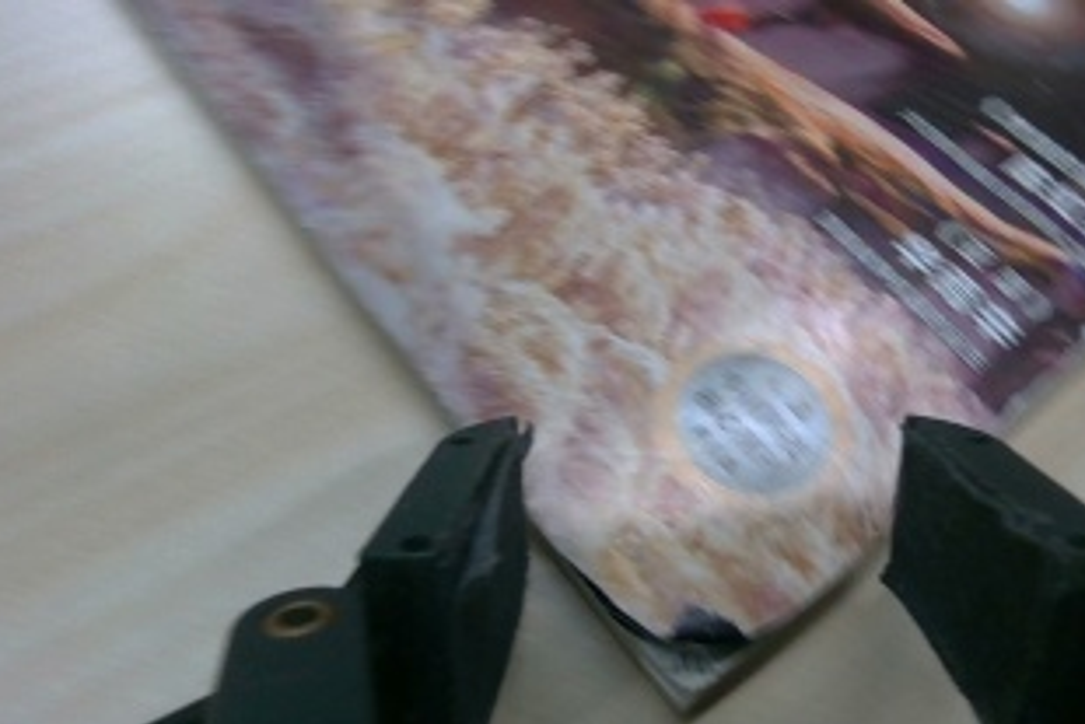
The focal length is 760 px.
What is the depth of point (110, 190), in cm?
12.9
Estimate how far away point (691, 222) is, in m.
0.124
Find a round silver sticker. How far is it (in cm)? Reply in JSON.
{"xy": [750, 410], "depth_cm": 10.7}
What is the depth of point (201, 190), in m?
0.131
